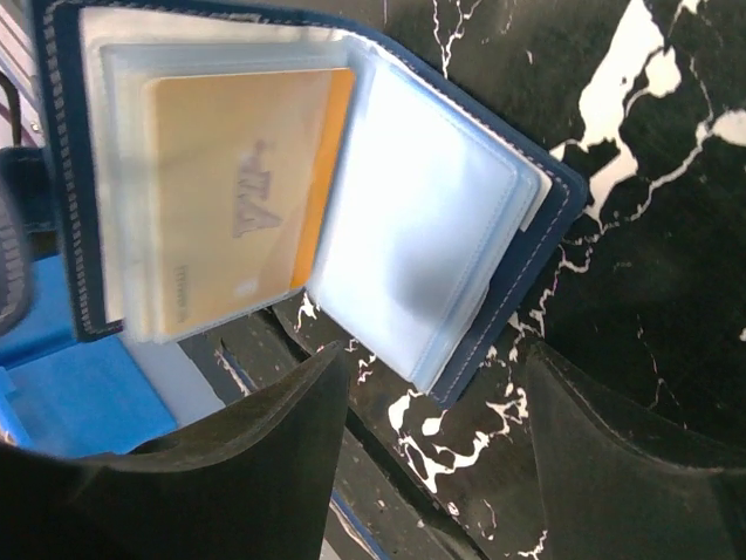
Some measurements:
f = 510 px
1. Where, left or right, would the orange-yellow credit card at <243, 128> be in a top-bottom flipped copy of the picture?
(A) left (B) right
(A)
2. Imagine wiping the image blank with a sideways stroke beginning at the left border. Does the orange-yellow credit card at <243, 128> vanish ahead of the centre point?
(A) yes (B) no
(A)
